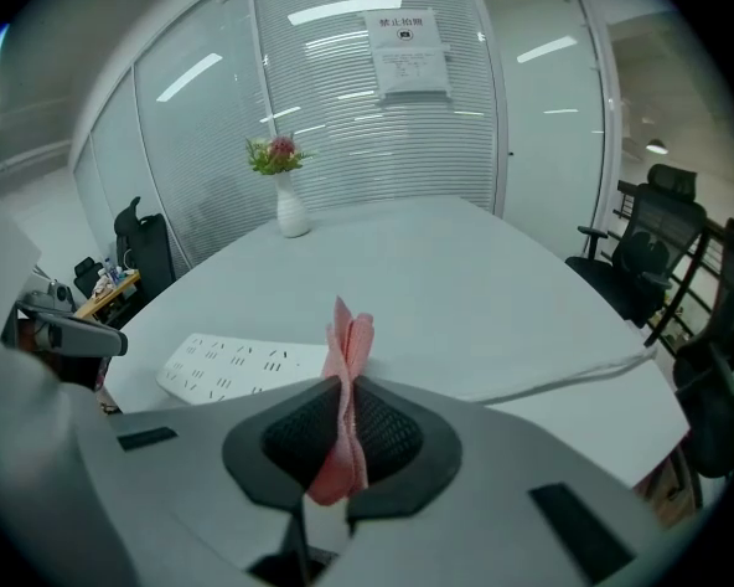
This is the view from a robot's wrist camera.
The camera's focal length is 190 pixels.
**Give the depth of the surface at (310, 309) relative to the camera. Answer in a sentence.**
The camera sees the surface at (310, 309) at a depth of 0.260 metres.

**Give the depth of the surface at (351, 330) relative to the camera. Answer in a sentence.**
The camera sees the surface at (351, 330) at a depth of 0.109 metres.

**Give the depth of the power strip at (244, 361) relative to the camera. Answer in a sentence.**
The camera sees the power strip at (244, 361) at a depth of 0.157 metres.

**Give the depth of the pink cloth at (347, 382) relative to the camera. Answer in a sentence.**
The camera sees the pink cloth at (347, 382) at a depth of 0.101 metres.

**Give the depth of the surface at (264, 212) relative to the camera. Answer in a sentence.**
The camera sees the surface at (264, 212) at a depth of 0.985 metres.

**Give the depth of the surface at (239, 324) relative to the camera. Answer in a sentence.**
The camera sees the surface at (239, 324) at a depth of 0.248 metres.

